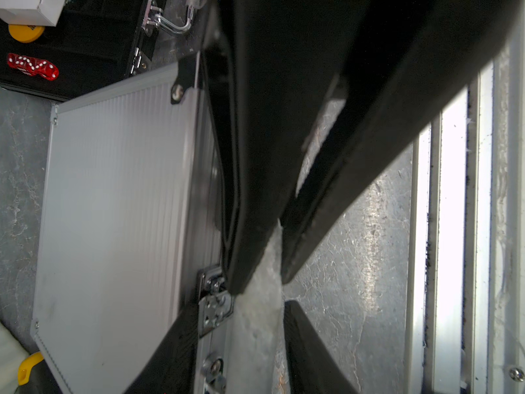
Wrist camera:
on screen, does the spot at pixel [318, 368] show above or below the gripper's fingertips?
Below
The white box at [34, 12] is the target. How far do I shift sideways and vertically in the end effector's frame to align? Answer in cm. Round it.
Left by 23 cm, up by 14 cm
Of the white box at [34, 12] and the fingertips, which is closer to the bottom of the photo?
The fingertips
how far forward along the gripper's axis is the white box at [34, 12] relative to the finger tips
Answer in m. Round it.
Approx. 0.24 m
